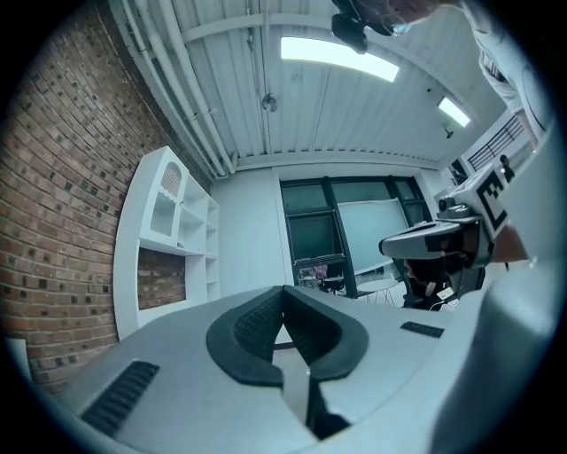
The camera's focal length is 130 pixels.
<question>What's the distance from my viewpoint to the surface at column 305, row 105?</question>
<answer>around 137.1 cm</answer>
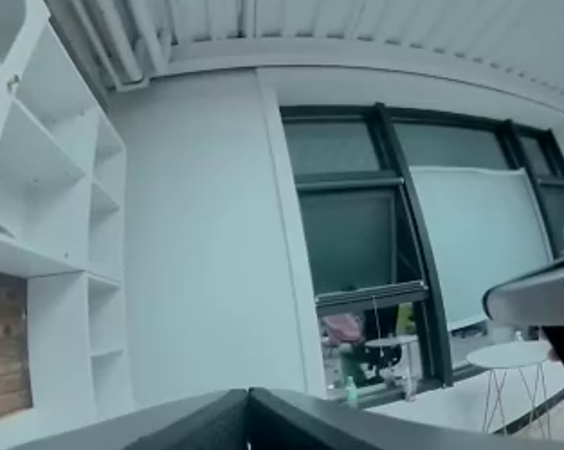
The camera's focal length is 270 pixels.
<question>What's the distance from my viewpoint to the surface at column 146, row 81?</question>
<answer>around 145.1 cm</answer>
